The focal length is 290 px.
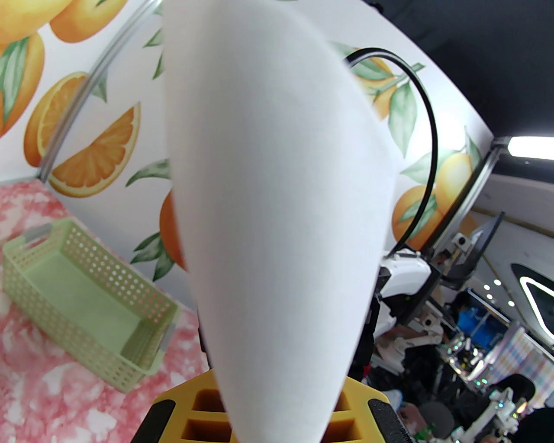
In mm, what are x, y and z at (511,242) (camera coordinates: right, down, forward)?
(3536, 297, 3084)

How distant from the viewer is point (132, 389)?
1.086 feet

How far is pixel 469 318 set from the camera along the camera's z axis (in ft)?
9.788

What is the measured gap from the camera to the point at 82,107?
0.617 metres

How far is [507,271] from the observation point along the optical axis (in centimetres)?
329.3

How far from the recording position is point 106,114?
628mm

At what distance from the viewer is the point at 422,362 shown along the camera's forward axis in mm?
2878

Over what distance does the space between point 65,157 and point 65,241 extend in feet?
1.071

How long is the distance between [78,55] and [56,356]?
63.8 centimetres

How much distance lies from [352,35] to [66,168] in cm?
84.5

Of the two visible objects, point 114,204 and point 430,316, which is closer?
point 114,204

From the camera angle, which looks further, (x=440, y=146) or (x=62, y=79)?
(x=440, y=146)

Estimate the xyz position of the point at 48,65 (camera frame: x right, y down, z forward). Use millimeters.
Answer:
(-482, -343, 407)

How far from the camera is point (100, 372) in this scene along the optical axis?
1.061 feet

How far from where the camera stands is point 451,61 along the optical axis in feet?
8.118

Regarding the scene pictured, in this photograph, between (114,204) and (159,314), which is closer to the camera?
(159,314)

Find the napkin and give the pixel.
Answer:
[277,173]

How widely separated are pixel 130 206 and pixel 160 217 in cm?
8.9
